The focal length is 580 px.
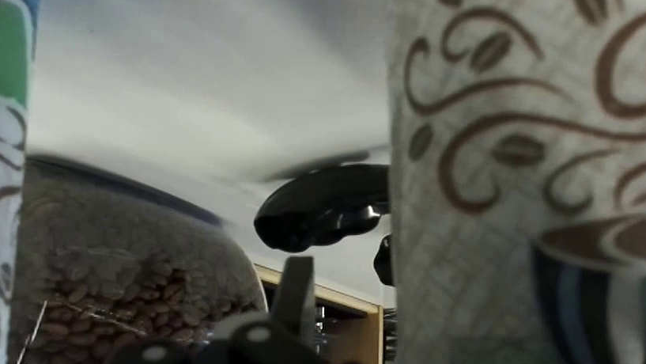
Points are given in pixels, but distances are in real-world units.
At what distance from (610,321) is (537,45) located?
0.177ft

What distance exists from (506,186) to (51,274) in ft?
0.665

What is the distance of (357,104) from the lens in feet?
0.745

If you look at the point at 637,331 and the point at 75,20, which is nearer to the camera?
the point at 637,331

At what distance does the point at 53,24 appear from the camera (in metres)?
0.194

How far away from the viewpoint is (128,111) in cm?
24.3

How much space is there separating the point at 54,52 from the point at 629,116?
0.605 feet

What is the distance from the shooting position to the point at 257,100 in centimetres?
22.9

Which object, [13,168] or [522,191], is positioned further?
[13,168]

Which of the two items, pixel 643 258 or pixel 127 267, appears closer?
pixel 643 258

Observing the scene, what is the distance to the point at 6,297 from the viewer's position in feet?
0.421

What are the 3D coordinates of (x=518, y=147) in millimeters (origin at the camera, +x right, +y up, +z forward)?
(36, 6, 106)

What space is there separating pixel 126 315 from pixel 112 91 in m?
0.098

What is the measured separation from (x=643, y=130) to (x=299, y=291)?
0.079m

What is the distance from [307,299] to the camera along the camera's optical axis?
133 mm

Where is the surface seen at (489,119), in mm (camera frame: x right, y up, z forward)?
(31, 12, 108)

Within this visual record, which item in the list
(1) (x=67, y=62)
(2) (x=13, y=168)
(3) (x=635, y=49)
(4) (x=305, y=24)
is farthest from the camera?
(1) (x=67, y=62)

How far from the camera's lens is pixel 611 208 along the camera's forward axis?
104 mm

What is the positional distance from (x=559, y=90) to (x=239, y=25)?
113mm

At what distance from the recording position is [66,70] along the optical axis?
21.8cm

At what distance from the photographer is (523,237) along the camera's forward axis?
0.108m

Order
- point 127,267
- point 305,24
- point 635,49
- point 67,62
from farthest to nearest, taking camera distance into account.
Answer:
point 127,267
point 67,62
point 305,24
point 635,49

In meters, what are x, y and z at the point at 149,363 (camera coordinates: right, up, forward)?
(-0.031, -0.032, 0.104)
